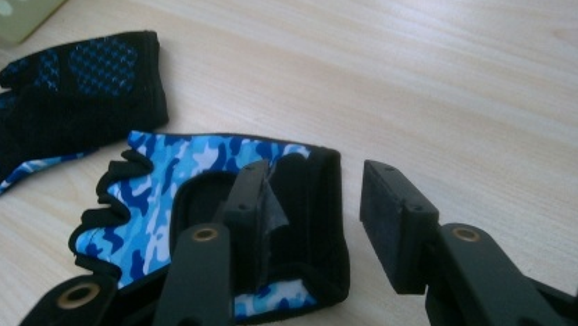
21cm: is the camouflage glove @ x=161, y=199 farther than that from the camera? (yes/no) No.
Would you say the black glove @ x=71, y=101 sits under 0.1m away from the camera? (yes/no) No.
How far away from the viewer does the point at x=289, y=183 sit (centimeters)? 12.1cm.
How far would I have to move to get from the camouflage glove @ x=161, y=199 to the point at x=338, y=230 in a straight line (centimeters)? 8.2cm.
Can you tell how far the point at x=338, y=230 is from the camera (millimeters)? 130mm.
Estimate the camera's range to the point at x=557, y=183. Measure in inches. 5.2in.
